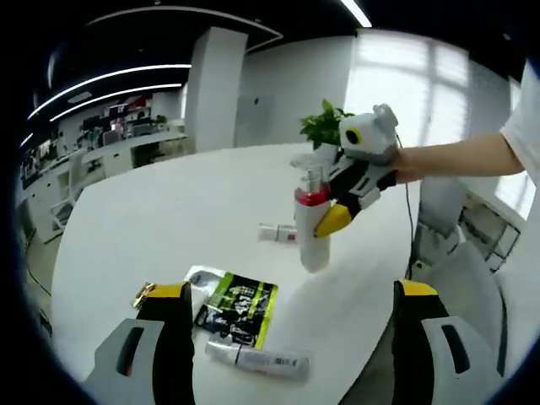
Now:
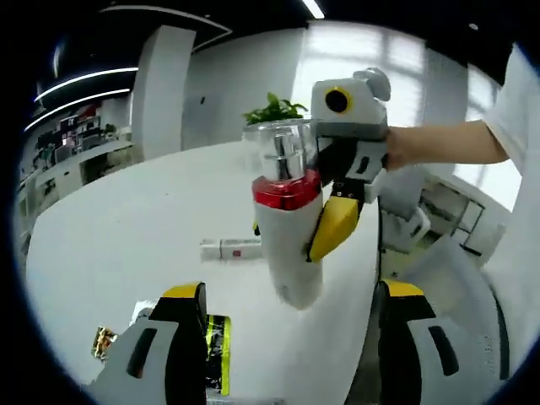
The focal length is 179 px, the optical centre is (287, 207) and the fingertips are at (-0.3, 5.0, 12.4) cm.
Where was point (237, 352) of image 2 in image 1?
[277, 314]
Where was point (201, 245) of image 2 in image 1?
[259, 226]
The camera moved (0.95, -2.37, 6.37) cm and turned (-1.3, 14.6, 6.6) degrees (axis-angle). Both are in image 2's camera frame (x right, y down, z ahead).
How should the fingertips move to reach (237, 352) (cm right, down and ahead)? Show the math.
Same point in image 1: (277, 314)
Lens distortion: too large to triangulate
Depth by eye ≈ 16.3 cm
Right of the camera ≈ -6.3 cm
Down from the camera ≈ 18.1 cm
Offset = (right, down, depth) − fingertips = (-6.3, 18.1, 16.3) − (-0.3, 5.0, 12.4) = (-6.0, 13.1, 3.9) cm
Between the fingers? no
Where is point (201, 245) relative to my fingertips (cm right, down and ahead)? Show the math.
Same point in image 1: (259, 226)
Lens distortion: too large to triangulate
Depth by eye ≈ 29.1 cm
Right of the camera ≈ -15.6 cm
Down from the camera ≈ 6.7 cm
Offset = (right, down, depth) − fingertips = (-15.6, 6.7, 29.1) − (-0.3, 5.0, 12.4) = (-15.3, 1.7, 16.7) cm
Between the fingers? no
